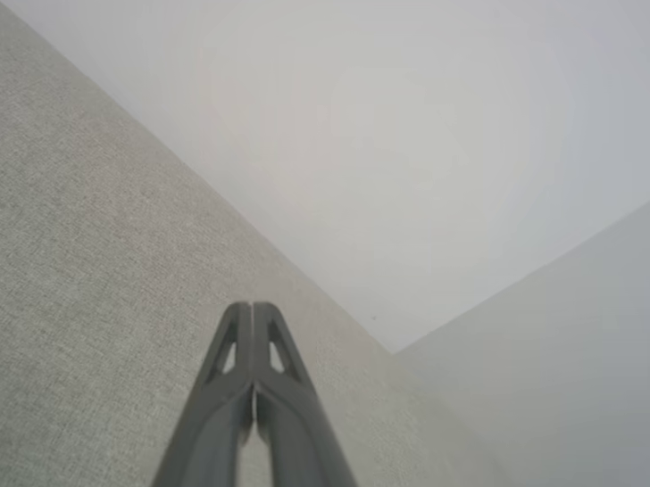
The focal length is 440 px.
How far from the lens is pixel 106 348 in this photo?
208 millimetres

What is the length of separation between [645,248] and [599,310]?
5.42 inches

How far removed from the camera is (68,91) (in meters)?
0.334

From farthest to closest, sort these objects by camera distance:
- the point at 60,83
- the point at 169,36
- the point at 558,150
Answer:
the point at 558,150, the point at 169,36, the point at 60,83

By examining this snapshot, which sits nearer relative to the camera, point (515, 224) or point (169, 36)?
point (169, 36)

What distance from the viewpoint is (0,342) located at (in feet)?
0.545

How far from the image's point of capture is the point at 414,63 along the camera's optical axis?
1.980 ft

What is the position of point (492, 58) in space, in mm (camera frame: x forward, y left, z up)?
(608, -217, 244)

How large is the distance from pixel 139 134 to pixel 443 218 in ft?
1.638

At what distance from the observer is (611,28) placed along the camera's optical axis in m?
0.600

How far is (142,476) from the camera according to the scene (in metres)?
0.186

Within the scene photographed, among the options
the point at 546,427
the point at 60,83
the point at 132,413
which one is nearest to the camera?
the point at 132,413

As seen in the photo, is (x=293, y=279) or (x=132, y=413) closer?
(x=132, y=413)

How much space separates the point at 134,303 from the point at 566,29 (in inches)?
24.65

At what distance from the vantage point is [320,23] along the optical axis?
0.566 meters

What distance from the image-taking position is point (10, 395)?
0.159 meters

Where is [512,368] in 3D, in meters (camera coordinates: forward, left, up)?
(0.940, -0.370, -0.252)

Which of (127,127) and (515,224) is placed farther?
(515,224)

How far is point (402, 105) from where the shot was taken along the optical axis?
633 mm

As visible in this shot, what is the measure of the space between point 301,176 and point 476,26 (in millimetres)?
300

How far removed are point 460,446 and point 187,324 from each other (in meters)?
0.426

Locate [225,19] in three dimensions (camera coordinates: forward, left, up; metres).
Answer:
(0.553, 0.128, 0.292)

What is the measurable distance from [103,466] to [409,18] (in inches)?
23.07
